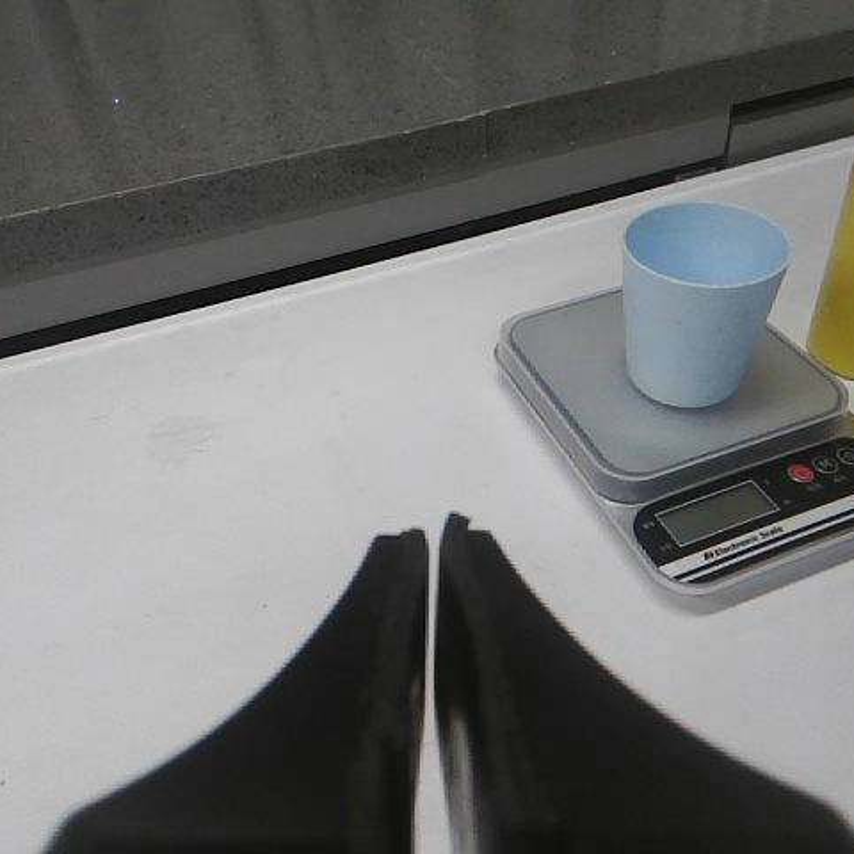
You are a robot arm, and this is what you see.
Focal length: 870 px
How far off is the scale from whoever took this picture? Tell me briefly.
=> Looking through the camera, the scale is about 0.42 m away.
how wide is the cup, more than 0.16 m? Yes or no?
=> no
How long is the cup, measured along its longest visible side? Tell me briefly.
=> The span of the cup along its longest direction is 0.10 m.
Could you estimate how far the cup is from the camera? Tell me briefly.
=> The cup is at a depth of 0.45 m.
